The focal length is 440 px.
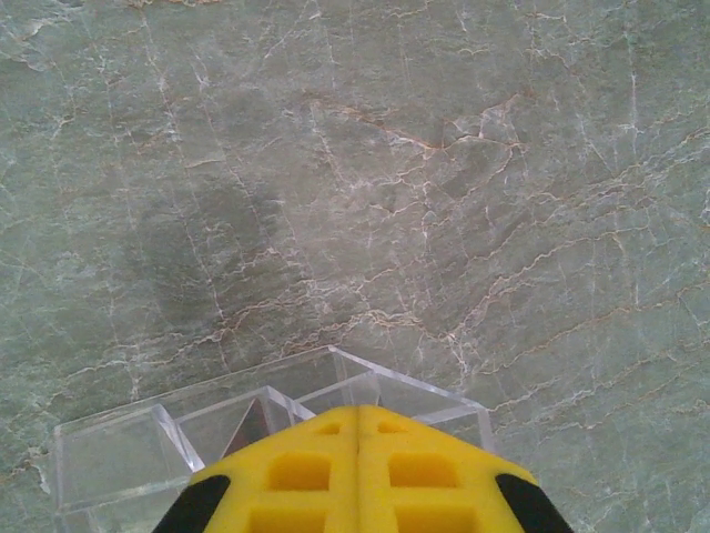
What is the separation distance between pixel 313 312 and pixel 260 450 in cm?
8.5

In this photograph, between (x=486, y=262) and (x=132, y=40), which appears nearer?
(x=132, y=40)

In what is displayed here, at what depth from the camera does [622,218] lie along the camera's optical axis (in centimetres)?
18.9

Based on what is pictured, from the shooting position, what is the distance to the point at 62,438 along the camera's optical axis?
13.5 centimetres

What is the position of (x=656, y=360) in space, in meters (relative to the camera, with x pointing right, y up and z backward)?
(0.140, -0.046, -0.203)

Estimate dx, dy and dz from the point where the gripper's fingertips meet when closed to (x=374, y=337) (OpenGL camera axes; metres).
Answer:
(0.005, 0.008, -0.069)

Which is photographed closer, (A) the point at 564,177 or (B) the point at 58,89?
(B) the point at 58,89

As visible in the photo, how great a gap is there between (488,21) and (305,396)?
0.155 metres

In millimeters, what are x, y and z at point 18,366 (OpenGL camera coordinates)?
(-104, -32, -131)

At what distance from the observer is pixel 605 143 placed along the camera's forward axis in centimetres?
18.2

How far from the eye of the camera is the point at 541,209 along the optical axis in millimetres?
177

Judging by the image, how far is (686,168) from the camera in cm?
19.6

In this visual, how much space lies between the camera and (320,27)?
0.145 metres

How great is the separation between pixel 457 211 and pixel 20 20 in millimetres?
149

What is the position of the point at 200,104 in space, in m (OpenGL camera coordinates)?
(-0.051, 0.050, -0.137)

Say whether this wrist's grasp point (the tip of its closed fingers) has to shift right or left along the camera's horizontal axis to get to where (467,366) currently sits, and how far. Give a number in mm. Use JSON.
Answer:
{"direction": "right", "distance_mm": 43}

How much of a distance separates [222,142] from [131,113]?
0.028 m

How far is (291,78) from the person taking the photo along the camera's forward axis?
144 millimetres

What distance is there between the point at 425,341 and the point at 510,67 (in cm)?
11.1

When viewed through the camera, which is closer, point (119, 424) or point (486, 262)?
point (119, 424)

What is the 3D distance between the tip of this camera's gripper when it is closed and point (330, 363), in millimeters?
66

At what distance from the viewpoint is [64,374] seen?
13.5 centimetres

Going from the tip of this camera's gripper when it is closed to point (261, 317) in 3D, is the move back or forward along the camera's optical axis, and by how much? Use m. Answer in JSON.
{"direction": "forward", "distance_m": 0.057}

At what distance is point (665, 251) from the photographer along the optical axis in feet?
0.649

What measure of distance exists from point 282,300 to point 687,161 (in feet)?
0.627
